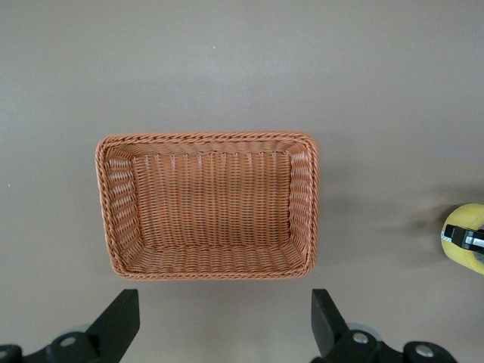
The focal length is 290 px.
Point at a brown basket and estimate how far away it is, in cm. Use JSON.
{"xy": [311, 205], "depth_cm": 46.4}
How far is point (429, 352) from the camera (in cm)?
9.3
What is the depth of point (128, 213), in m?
0.505
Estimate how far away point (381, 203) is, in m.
0.524
